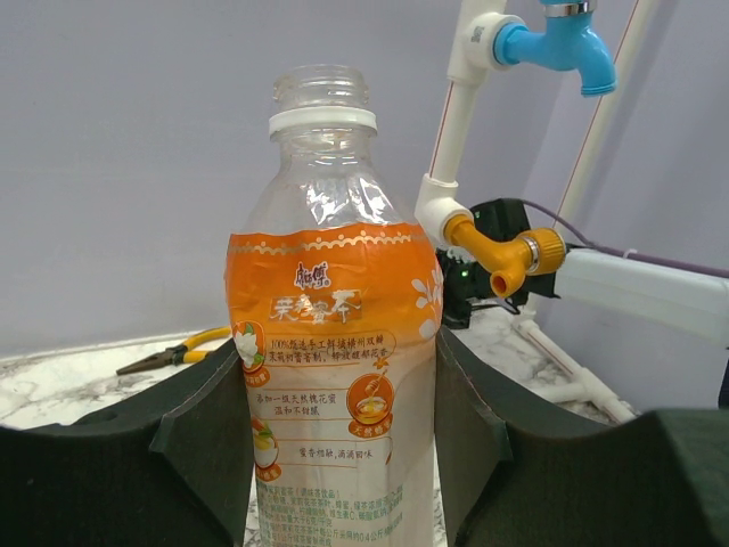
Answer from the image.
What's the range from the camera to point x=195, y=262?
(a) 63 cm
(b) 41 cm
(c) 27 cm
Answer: a
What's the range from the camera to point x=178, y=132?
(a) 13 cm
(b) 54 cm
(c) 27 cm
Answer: b
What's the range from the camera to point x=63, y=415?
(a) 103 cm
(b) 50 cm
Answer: b
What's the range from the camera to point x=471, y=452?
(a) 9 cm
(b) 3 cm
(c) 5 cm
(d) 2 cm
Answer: a
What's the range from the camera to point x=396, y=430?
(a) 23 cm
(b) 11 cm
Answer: b
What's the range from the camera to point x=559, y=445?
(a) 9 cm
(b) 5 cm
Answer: b
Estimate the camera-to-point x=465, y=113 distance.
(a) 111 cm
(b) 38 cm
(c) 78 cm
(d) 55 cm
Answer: b
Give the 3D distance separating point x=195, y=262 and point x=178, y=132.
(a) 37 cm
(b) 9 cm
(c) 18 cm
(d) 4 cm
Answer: c
